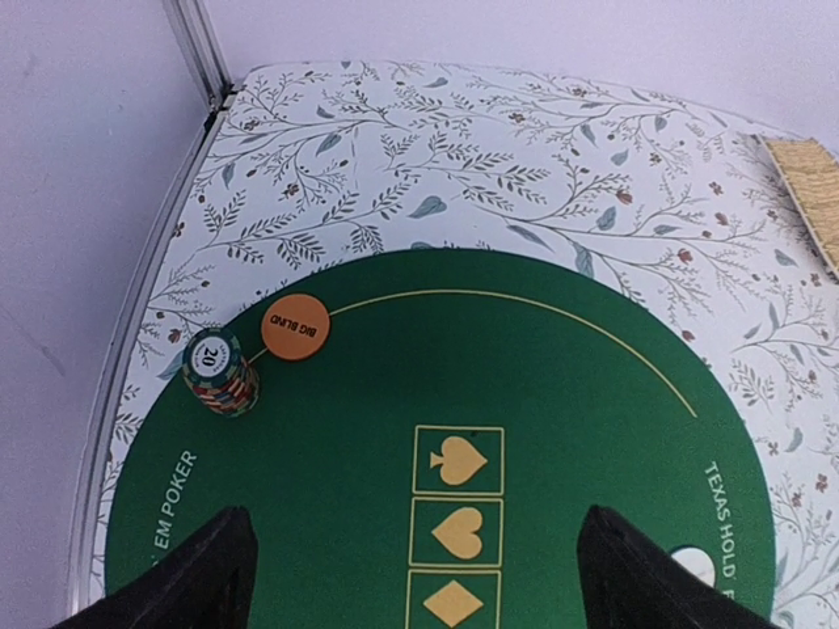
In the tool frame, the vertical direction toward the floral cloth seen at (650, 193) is up.
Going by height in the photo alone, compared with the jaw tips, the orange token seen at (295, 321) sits higher.
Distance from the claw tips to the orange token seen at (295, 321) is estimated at 22.6 centimetres.
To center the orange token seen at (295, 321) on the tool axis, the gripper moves 8.4 centimetres to the left and 5.0 centimetres down.
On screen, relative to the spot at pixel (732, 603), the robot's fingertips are higher.
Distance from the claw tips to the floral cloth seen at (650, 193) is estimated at 37.3 centimetres.
